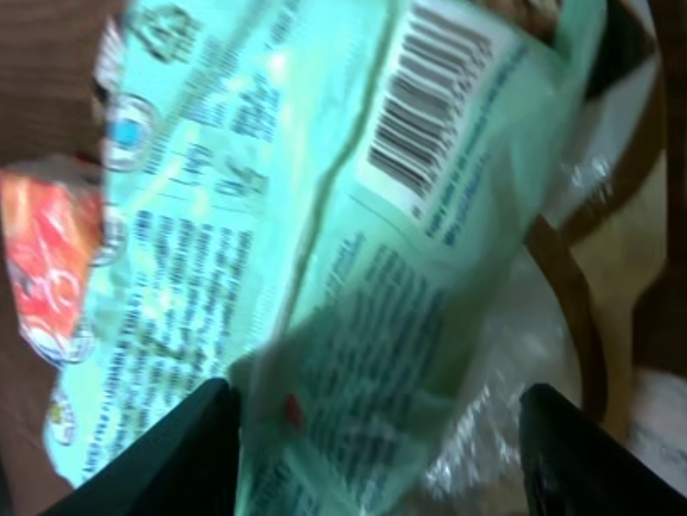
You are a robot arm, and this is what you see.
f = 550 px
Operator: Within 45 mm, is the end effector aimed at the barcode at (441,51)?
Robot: No
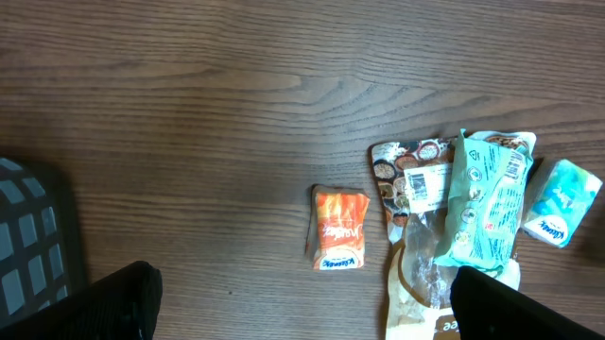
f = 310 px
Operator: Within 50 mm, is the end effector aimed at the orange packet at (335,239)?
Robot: No
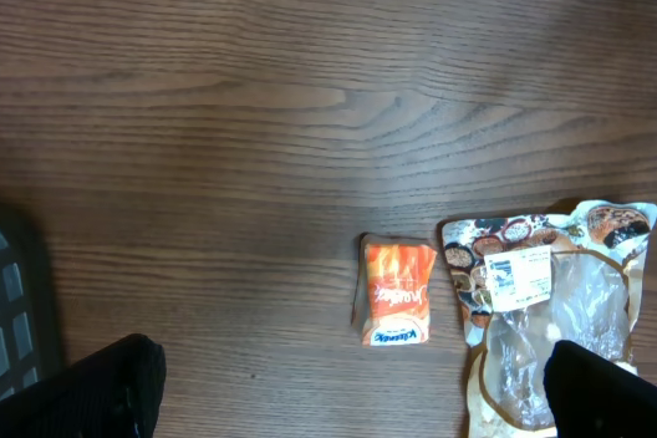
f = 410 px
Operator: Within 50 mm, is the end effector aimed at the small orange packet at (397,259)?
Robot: No
